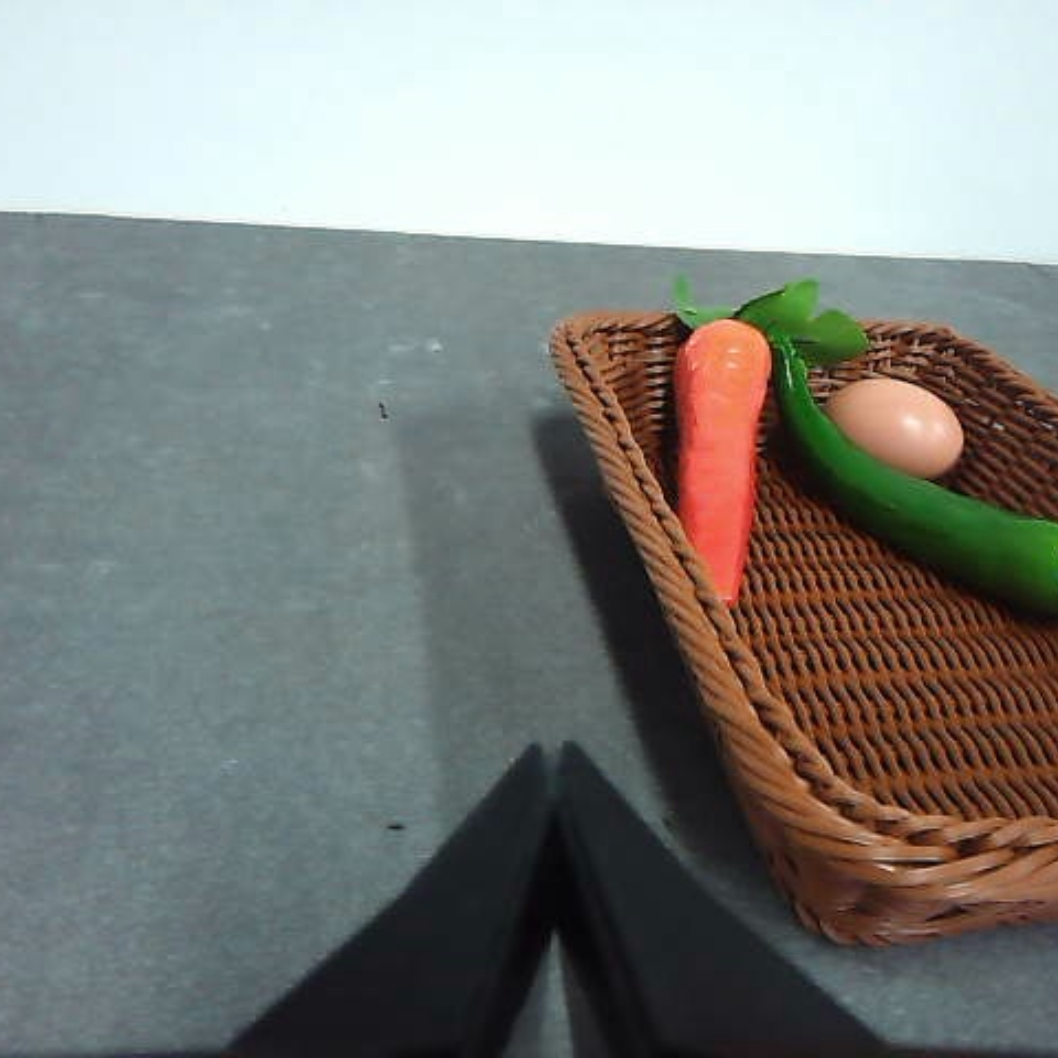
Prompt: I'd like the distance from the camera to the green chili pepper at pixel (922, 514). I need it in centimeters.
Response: roughly 37.2 cm

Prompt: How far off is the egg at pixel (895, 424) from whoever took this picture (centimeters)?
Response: roughly 41.1 cm

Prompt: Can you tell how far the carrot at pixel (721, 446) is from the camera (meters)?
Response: roughly 0.367 m

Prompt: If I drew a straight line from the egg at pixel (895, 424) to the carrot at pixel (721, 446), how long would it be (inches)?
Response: roughly 3.6 in

